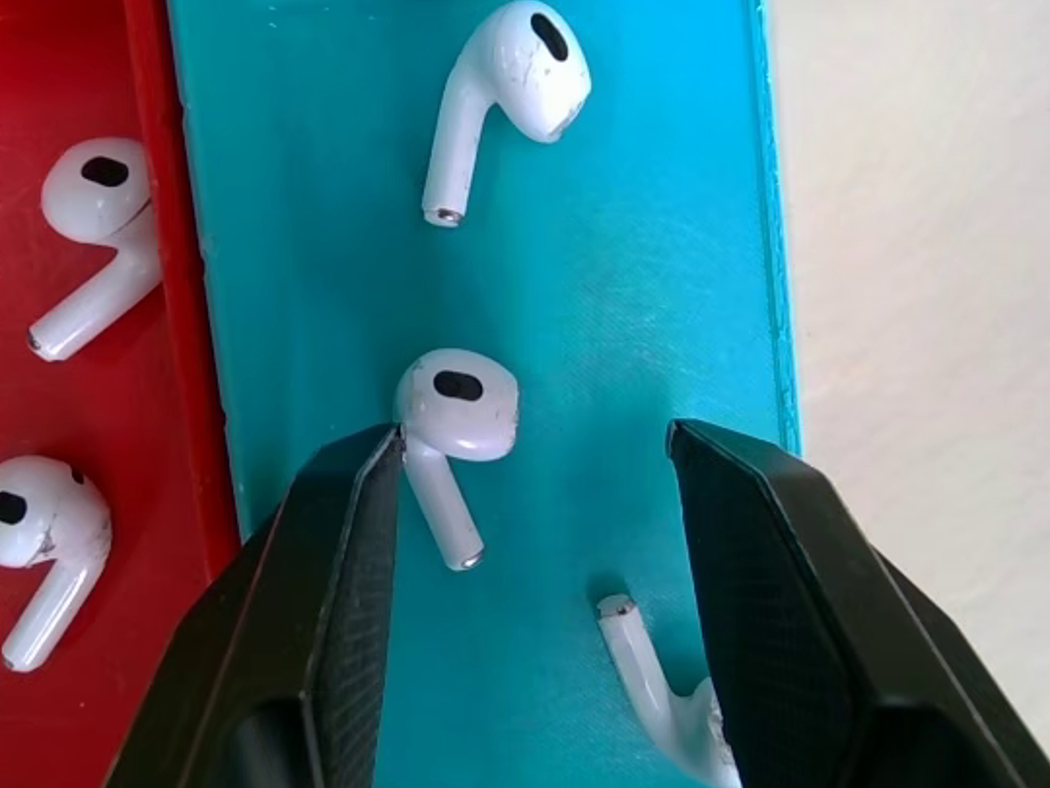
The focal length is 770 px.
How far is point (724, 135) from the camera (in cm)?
11.7
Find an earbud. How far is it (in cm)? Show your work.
Pixel: (524, 63)
Endpoints: (421, 203), (565, 24)
Size in pixels = √((565 - 421)² + (203 - 24)²) = 230 px
Real size ≈ 3.1 cm
Distance from the camera = focal length · real size / size in pixels = 770 · 3.1 / 230 = 10.4 cm
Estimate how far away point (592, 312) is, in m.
0.117
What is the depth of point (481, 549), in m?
0.116
